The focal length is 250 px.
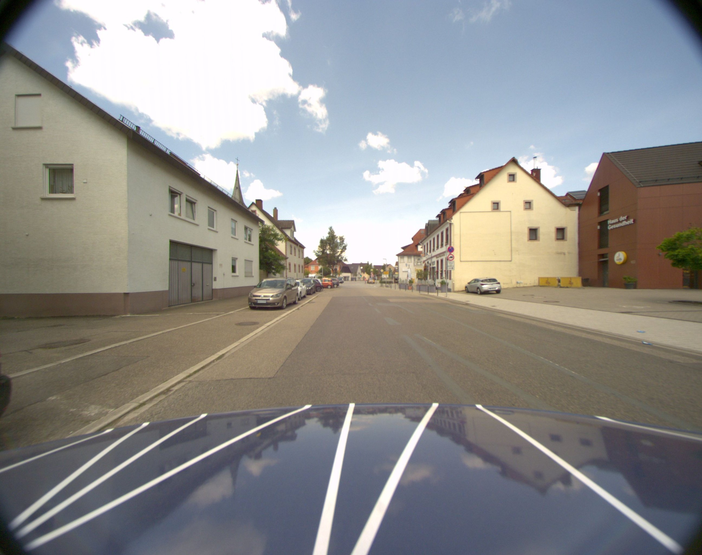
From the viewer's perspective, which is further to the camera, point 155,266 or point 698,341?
point 155,266

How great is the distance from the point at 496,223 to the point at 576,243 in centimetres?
810

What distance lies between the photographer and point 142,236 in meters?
10.4

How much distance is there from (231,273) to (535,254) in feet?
94.2

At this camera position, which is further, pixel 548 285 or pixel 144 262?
pixel 548 285

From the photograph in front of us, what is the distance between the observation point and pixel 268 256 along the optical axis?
26131 millimetres

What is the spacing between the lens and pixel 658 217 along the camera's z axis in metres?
17.8

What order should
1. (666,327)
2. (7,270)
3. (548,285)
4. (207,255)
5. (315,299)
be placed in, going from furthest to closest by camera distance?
1. (548,285)
2. (315,299)
3. (207,255)
4. (7,270)
5. (666,327)

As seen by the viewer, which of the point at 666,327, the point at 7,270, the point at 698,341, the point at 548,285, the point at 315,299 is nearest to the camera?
the point at 698,341

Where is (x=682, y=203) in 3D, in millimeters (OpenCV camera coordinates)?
(23375, -5380, 17429)

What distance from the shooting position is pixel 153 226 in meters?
11.0

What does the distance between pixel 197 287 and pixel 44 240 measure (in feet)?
20.1

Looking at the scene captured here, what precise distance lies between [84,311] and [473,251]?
93.8ft

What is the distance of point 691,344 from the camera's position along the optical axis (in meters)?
6.68

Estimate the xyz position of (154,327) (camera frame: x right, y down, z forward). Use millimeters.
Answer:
(-6549, 1566, 8150)

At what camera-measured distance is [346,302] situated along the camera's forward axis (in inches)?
666

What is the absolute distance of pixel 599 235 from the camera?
22258mm

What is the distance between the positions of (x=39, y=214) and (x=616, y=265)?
35195 mm

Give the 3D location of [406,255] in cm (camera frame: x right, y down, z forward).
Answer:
(1375, -640, 6316)

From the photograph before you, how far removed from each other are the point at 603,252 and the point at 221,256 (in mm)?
31439

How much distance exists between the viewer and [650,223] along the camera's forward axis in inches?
706

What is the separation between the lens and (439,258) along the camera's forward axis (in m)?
31.4

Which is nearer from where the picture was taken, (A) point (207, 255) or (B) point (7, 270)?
(B) point (7, 270)
